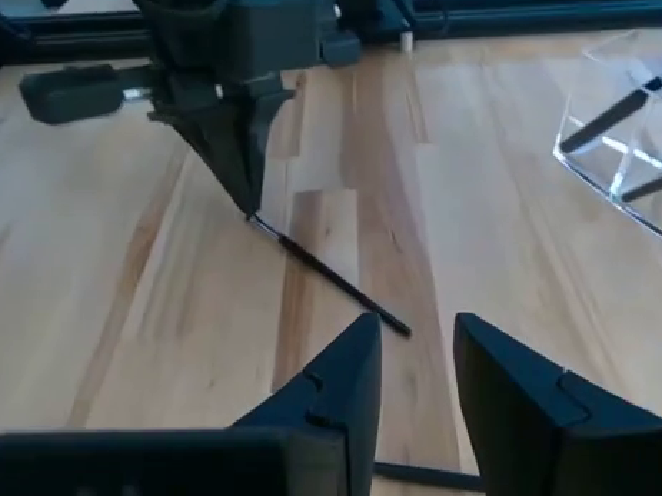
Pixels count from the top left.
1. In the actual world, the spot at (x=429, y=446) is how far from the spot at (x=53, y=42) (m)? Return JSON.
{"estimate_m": 0.525}
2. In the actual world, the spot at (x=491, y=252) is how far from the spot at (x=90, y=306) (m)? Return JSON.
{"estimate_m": 0.237}
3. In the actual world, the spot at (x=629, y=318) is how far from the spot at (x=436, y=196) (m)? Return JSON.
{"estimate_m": 0.139}
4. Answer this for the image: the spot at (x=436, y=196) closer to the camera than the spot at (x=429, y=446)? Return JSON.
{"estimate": false}
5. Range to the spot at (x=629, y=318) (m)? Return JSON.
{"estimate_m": 0.232}
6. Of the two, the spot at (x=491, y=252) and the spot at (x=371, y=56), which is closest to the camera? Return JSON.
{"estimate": "spot at (x=491, y=252)"}
